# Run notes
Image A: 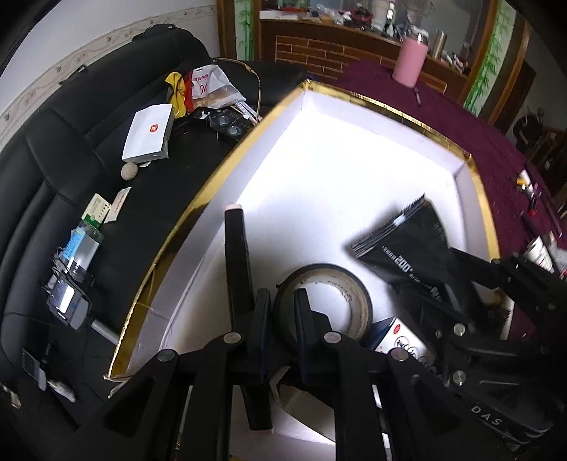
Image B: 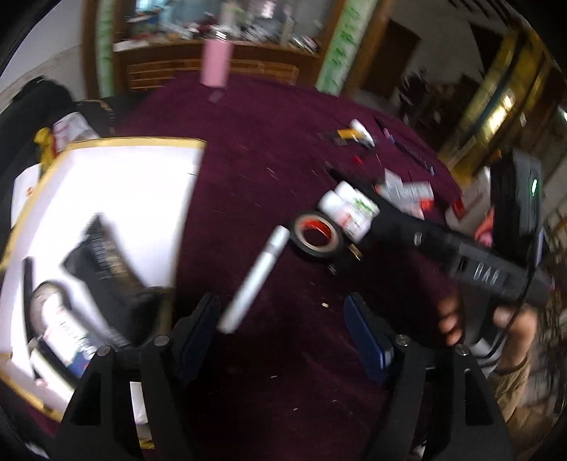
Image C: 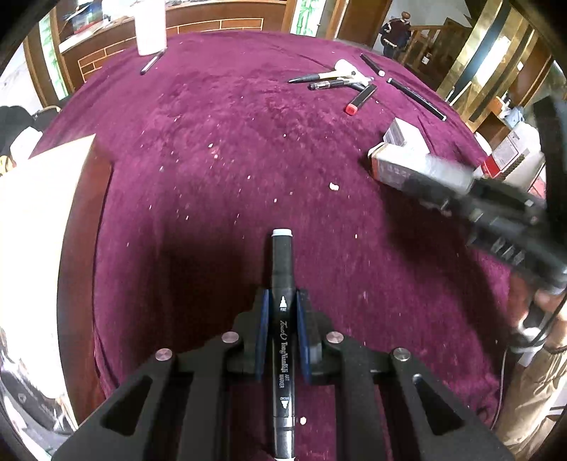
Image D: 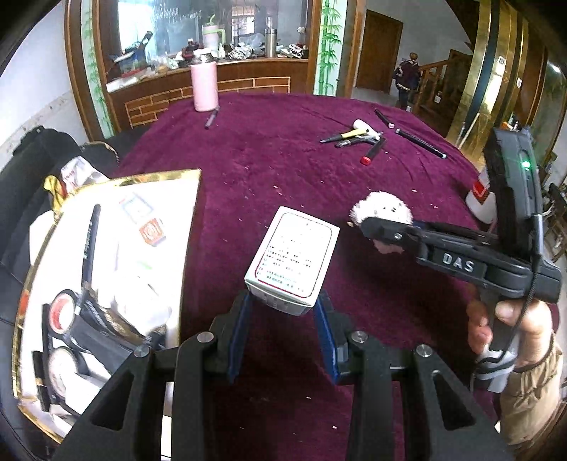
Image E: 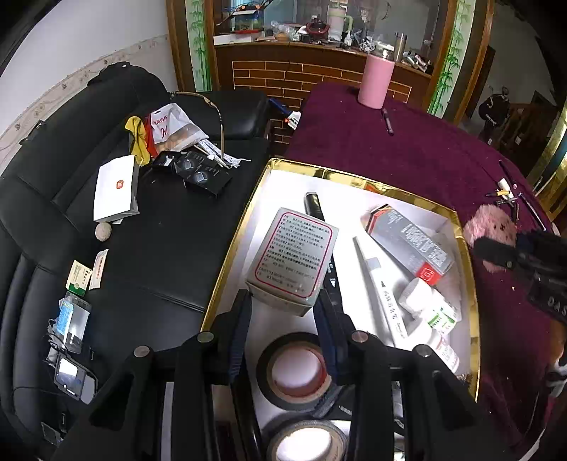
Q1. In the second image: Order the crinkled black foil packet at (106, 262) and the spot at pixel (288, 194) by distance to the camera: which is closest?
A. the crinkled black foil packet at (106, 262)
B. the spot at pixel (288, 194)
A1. A

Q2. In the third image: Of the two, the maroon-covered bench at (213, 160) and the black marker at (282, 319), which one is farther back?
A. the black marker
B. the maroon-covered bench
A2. B

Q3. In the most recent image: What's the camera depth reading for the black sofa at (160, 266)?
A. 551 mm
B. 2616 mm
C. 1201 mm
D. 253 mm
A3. A

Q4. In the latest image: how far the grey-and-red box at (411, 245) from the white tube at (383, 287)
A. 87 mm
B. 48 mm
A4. B

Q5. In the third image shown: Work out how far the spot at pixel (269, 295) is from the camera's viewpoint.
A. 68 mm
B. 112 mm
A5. B

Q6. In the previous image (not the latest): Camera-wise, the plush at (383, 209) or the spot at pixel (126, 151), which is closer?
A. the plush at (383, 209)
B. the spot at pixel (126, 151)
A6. A

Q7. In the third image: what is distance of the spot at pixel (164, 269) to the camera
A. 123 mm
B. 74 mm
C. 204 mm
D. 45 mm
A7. A

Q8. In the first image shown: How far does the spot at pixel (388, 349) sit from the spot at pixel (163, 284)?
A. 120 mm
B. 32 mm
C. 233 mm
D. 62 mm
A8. A

